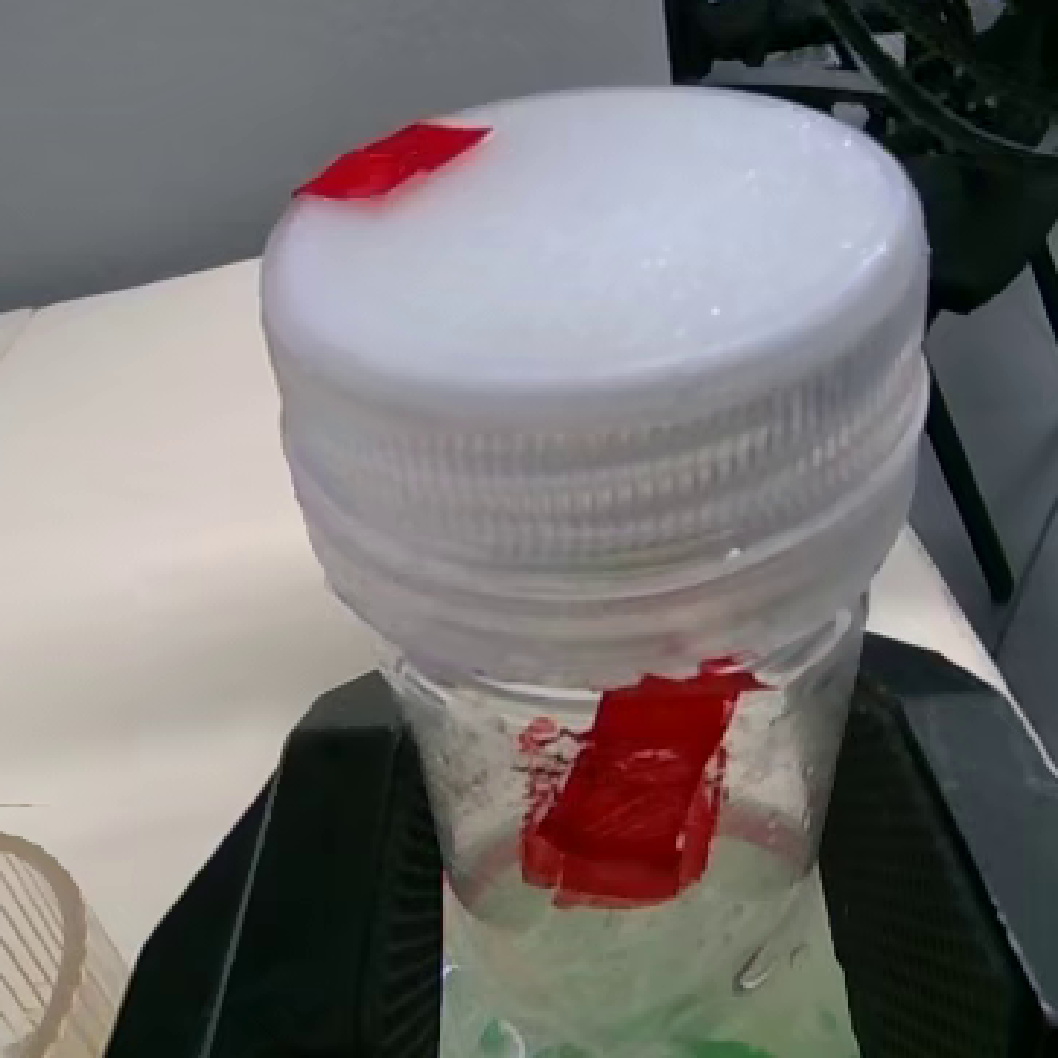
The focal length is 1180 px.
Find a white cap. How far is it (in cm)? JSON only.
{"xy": [604, 368], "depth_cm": 5.5}
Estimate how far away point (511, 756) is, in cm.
6.8
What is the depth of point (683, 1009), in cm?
8.9
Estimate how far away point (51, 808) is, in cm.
32.6
